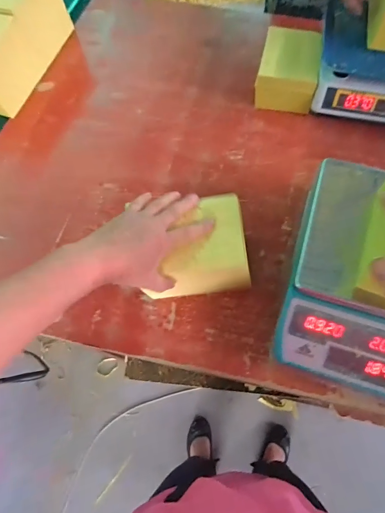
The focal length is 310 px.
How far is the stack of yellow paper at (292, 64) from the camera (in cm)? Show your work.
Edge pixels: (294, 28), (281, 111)
Real size ≈ 18.1 cm
Size in pixels = √((294 − 281)² + (111 − 28)²) = 84 px
Distance from the camera = focal length × real size ÷ size in pixels = 310 × 18.1 ÷ 84 = 66.8 cm
